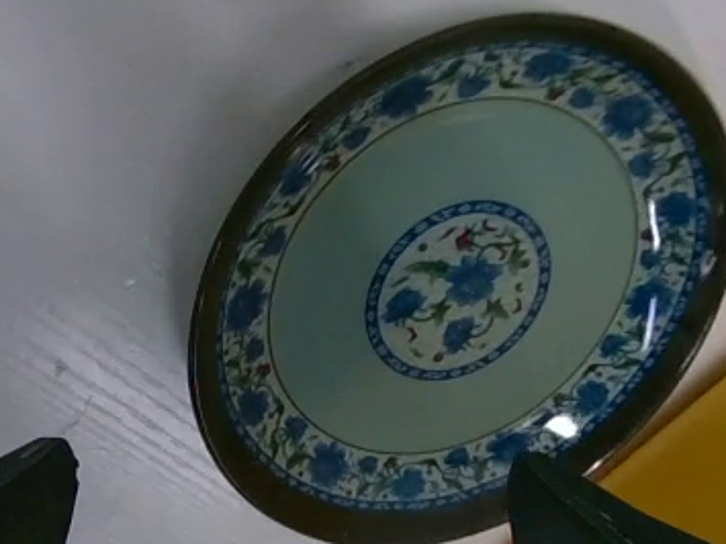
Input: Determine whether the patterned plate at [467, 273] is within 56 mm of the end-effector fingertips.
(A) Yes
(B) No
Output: B
